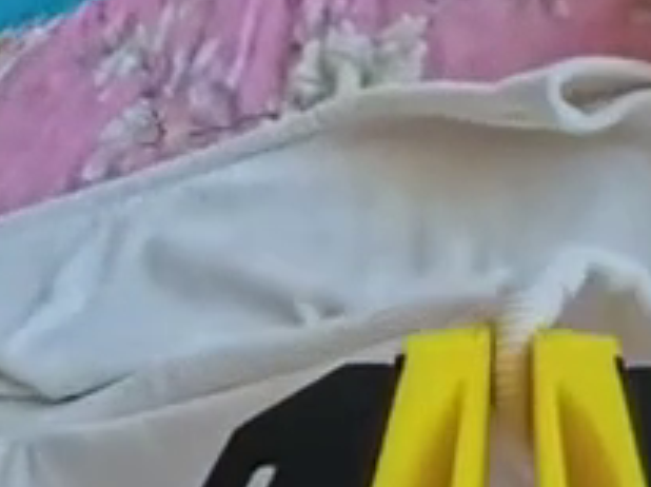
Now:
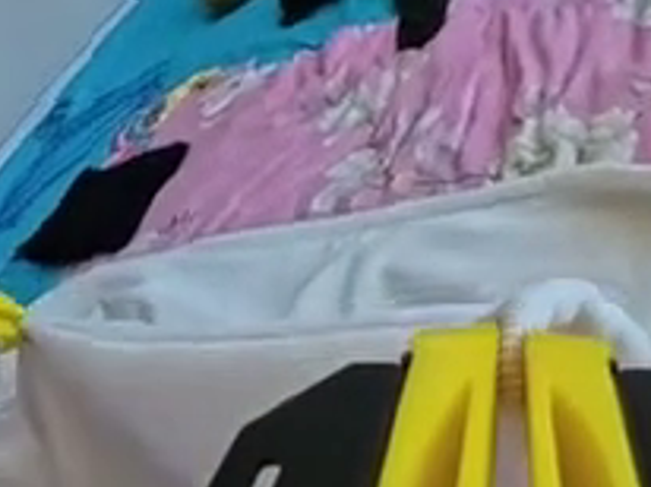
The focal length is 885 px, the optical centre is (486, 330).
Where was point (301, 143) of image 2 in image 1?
[76, 102]
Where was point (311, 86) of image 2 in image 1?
[91, 36]
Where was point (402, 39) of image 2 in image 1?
out of view
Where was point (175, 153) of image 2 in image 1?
out of view
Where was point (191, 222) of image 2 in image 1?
out of view
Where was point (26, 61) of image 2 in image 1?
out of view
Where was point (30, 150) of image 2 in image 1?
out of view
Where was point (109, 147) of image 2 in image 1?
out of view
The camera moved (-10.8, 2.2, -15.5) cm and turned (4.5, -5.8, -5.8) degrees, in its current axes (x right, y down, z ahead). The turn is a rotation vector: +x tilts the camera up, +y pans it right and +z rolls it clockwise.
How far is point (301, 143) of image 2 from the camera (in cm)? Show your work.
Same point in image 1: (76, 102)
Lens distortion: too large to triangulate
Depth ≈ 120.2 cm
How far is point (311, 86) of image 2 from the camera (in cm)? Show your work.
Same point in image 1: (91, 36)
Lens distortion: too large to triangulate
Depth ≈ 129.4 cm
